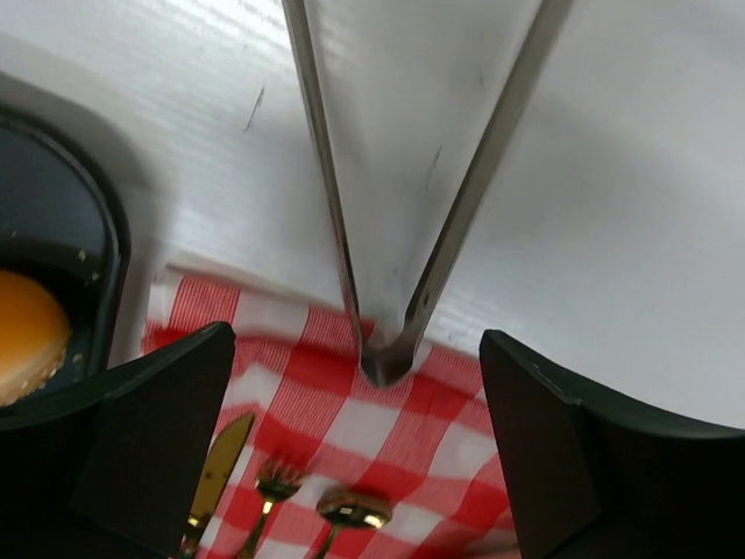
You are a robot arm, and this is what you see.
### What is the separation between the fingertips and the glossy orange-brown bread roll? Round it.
About 5 in.

